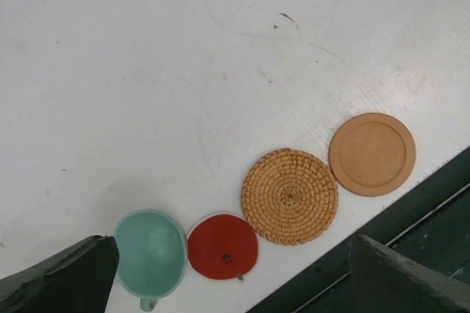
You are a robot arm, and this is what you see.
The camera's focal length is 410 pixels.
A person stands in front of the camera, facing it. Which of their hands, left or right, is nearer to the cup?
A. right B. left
A.
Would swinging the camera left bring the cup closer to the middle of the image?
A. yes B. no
A.
